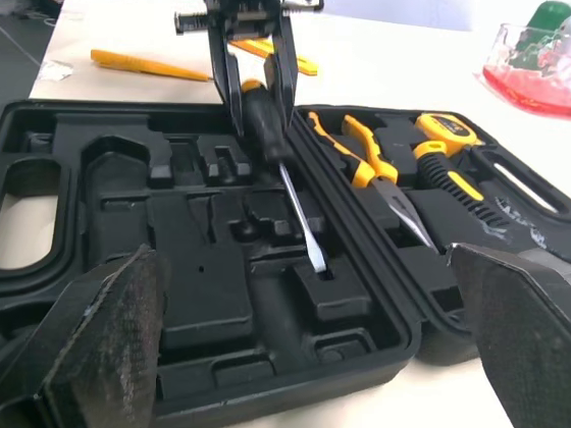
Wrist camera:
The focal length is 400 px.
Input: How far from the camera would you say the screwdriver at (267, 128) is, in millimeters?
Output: about 269 mm
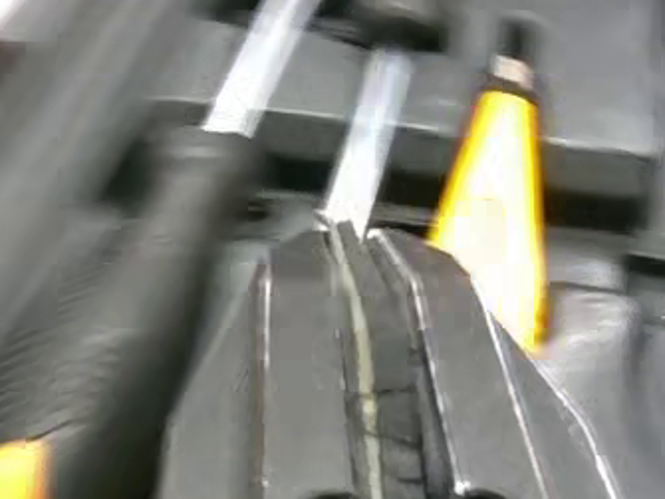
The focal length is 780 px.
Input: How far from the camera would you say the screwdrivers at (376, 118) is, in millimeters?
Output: about 153 mm
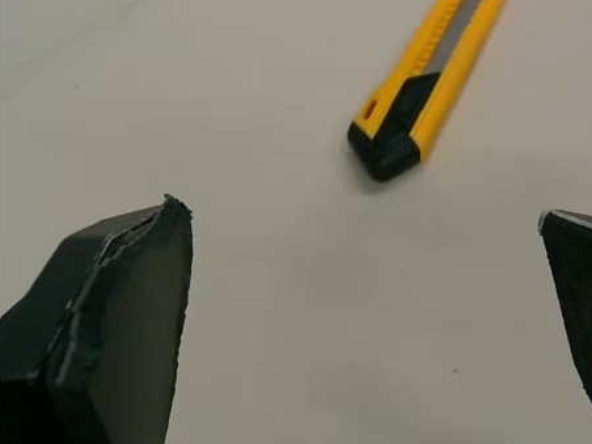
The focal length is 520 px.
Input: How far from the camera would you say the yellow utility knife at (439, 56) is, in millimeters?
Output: about 238 mm
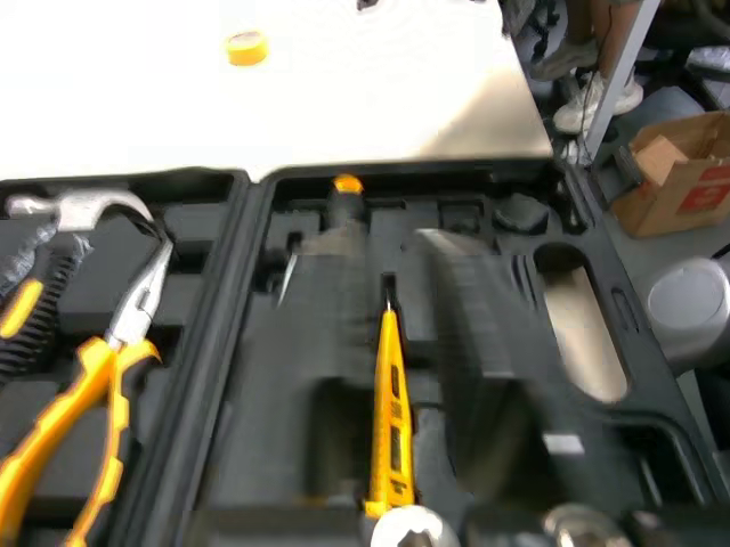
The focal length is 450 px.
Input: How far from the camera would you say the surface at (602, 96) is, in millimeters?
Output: about 1221 mm
